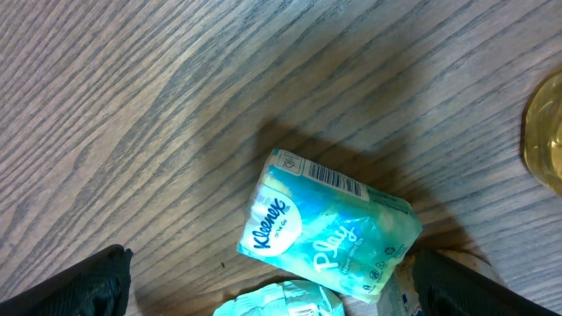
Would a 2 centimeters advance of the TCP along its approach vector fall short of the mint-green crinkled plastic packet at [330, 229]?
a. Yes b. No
a.
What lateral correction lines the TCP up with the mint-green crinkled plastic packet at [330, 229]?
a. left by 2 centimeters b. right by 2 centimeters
b.
